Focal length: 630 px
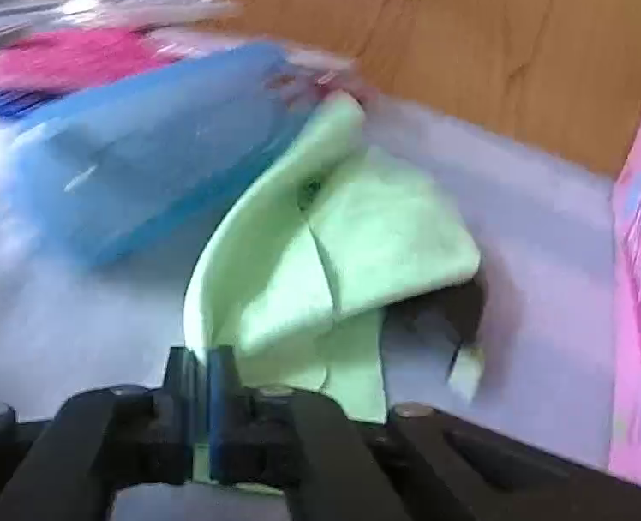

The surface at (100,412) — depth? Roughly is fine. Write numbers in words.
Eighty-six millimetres.
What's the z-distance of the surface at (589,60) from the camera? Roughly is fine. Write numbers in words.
Three hundred eighty-one millimetres.
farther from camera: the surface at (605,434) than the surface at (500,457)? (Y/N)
Y.
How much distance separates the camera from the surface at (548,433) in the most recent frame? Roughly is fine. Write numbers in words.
One hundred ninety-seven millimetres.
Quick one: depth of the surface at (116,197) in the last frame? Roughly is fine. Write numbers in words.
One hundred ninety-five millimetres.
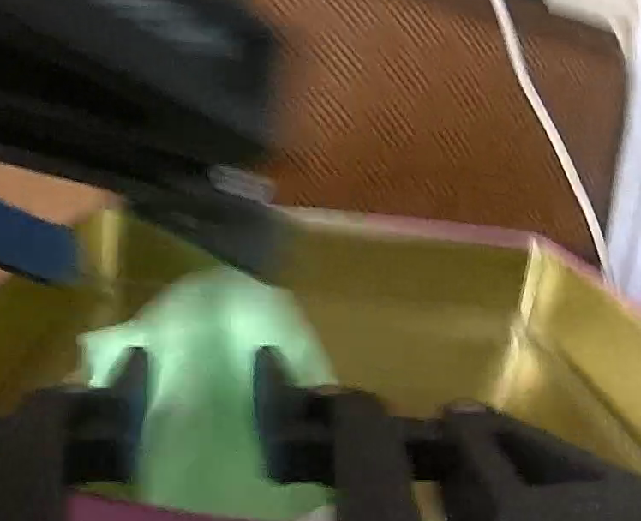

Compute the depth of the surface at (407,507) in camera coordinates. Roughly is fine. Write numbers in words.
Sixty-eight millimetres.
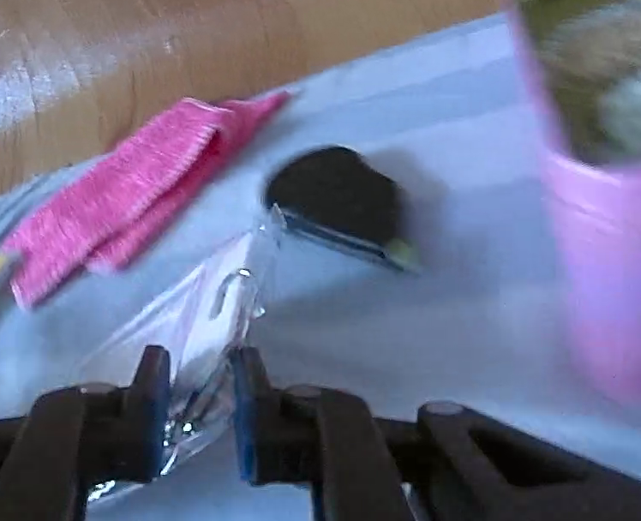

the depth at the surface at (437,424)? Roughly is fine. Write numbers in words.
Eighty-nine millimetres.
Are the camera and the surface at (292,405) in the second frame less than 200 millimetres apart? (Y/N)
Y.
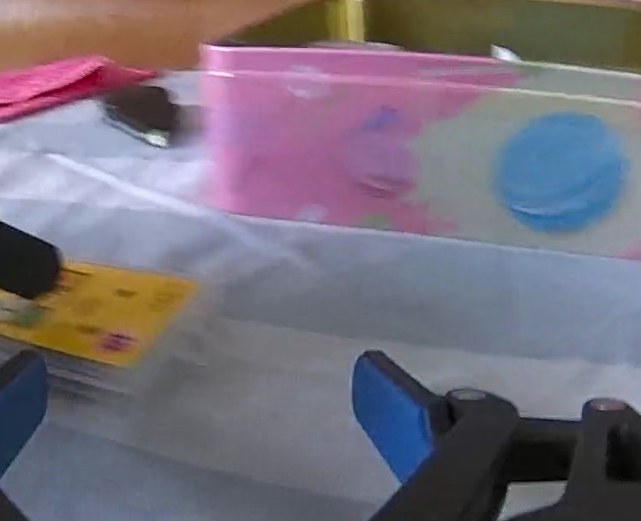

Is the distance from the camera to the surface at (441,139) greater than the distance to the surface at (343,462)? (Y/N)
Y.
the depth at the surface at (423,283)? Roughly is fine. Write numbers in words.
Two hundred forty-one millimetres.
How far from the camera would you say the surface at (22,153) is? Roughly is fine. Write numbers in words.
Three hundred sixty-three millimetres.
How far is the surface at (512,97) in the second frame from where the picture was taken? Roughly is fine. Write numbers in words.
Four hundred forty-eight millimetres.
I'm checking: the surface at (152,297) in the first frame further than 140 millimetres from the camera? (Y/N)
Y.
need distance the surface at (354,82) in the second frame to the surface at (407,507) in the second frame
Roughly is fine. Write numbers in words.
Three hundred ninety-one millimetres.
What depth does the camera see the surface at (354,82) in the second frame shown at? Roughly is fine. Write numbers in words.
Four hundred twenty-nine millimetres.
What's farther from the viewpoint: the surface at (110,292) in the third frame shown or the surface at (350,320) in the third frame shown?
The surface at (110,292) in the third frame shown.
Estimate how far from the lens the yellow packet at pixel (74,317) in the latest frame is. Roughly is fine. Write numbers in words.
Two hundred ten millimetres.
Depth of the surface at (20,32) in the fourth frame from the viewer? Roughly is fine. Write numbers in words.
Six hundred twenty millimetres.
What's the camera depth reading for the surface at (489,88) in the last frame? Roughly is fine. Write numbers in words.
Two hundred twenty-four millimetres.
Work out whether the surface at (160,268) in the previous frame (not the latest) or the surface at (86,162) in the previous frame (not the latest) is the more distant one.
The surface at (86,162) in the previous frame (not the latest).
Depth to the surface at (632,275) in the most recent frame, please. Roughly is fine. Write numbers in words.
Two hundred thirty-nine millimetres.
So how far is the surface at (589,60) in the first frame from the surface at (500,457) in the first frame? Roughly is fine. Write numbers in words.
Three hundred seventy-two millimetres.
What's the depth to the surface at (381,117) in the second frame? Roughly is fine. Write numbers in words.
Four hundred thirty-nine millimetres.
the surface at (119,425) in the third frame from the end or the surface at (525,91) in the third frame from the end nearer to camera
The surface at (119,425) in the third frame from the end.
